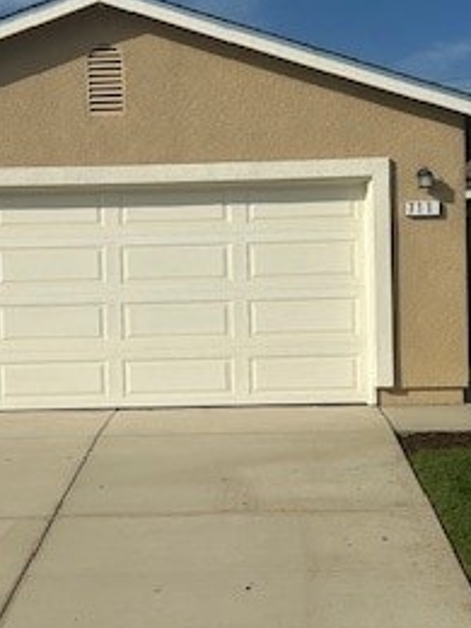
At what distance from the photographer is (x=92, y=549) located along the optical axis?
7669 mm

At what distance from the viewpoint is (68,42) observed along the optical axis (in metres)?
12.3

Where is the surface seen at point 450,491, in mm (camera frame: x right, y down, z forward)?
(1476, 1219, 8703)

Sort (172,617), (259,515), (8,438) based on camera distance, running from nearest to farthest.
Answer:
(172,617), (259,515), (8,438)

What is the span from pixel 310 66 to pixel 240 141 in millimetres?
978

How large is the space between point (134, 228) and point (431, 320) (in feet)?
10.0

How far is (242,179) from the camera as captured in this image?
485 inches

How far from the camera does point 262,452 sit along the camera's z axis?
10206mm

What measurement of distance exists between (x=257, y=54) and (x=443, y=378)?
3639 mm

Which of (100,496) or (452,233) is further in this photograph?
(452,233)

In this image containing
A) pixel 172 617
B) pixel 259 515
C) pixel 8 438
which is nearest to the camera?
pixel 172 617

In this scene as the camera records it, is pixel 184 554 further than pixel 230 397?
No

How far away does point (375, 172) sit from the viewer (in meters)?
12.3

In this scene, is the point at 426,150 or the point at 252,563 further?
the point at 426,150

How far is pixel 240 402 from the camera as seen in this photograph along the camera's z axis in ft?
41.1

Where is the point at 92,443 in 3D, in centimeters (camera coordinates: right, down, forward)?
(-122, 110, 1081)

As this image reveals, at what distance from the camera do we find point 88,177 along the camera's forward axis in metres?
12.3

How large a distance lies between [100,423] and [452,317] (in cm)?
358

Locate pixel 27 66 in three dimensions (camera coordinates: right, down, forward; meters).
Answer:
(-2.02, -2.41, 12.35)

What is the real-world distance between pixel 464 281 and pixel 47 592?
659cm

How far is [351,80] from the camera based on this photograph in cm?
1226

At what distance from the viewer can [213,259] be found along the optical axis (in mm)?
12476

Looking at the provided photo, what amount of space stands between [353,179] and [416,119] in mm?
841
